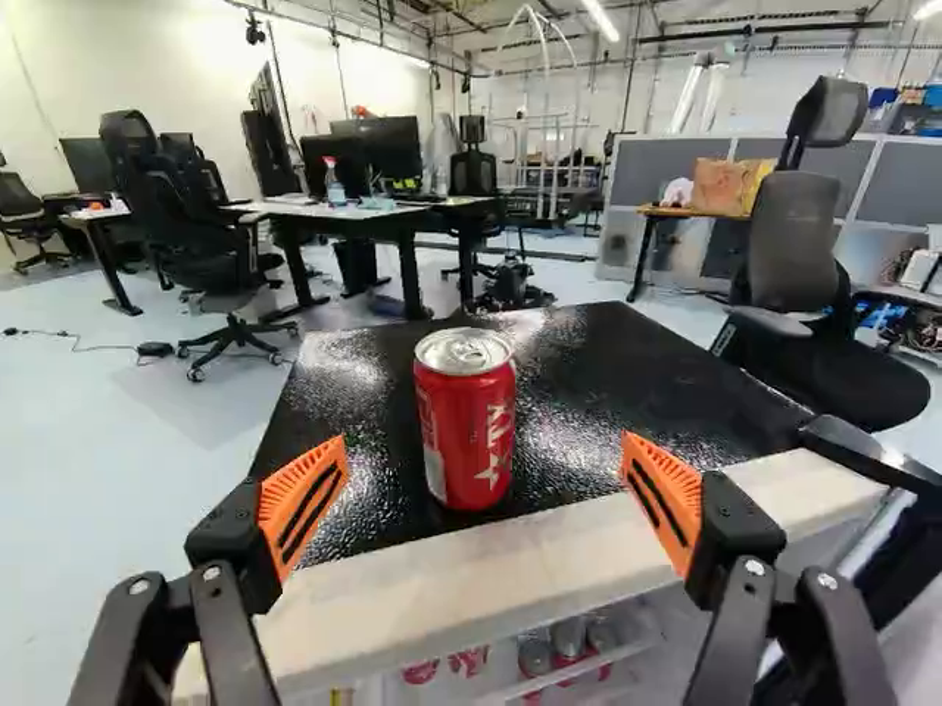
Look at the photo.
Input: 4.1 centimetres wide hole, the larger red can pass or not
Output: No.
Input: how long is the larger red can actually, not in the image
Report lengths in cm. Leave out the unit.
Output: 11
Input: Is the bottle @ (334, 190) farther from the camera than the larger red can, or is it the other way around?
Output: bottle
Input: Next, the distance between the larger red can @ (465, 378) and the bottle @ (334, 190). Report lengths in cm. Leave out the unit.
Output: 209
